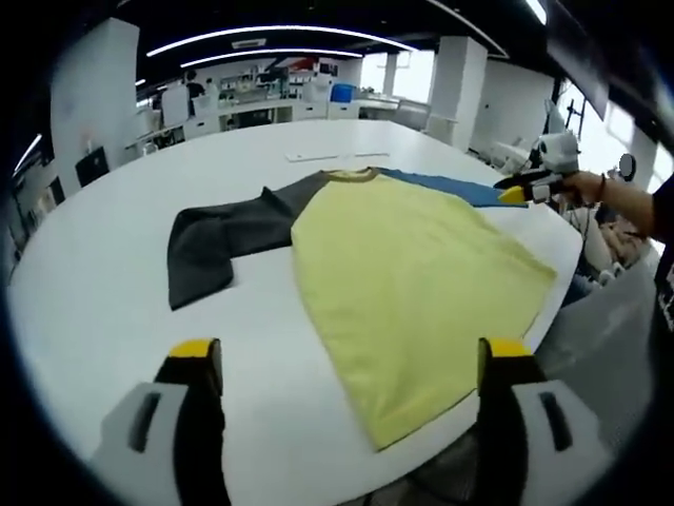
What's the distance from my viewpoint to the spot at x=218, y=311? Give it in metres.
0.194 metres.
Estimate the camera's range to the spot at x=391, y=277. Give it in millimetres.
The depth is 247 millimetres.
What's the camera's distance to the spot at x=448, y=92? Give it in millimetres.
3278 millimetres from the camera.
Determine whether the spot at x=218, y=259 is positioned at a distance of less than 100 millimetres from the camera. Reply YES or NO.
NO
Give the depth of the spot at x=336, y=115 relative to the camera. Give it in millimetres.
2229 millimetres, roughly.
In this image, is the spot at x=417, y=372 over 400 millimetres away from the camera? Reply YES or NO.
NO
